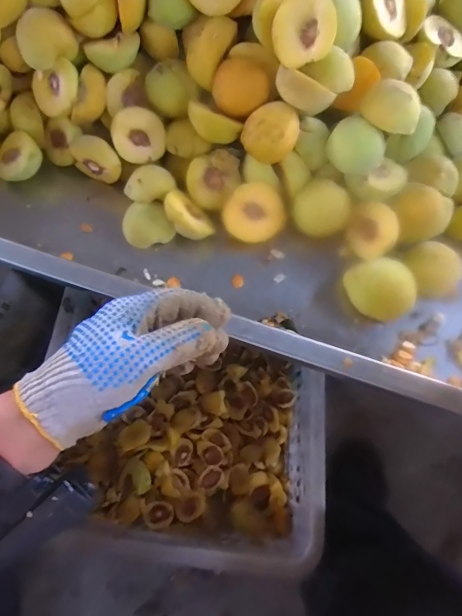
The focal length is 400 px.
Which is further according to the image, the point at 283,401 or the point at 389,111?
the point at 283,401

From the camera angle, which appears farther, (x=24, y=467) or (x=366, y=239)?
(x=366, y=239)

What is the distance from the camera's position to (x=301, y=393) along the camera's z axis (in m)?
0.568

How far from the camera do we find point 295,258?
438 millimetres

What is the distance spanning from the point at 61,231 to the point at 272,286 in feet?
0.822

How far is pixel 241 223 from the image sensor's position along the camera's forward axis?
1.424 feet

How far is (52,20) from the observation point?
373 mm

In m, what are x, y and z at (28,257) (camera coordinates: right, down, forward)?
(-0.191, -0.048, 0.367)

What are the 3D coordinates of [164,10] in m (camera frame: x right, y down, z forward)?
(-0.069, -0.308, 0.388)

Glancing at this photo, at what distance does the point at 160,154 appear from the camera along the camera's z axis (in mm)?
449

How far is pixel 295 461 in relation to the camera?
557 mm

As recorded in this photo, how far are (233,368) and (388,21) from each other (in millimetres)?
467

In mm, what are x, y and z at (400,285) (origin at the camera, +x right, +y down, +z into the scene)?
(165, -23, 396)

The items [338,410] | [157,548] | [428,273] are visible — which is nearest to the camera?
[428,273]

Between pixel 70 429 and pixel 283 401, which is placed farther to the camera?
pixel 283 401

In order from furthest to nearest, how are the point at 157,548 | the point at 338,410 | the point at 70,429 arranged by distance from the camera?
the point at 338,410 > the point at 157,548 > the point at 70,429

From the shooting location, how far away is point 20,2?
371mm

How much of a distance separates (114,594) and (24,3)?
81.1 centimetres

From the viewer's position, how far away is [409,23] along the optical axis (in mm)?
441

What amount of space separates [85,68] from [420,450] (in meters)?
0.775

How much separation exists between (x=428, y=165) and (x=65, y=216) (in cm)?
41.0

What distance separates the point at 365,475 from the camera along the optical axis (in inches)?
29.70

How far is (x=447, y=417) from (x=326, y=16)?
0.655 meters
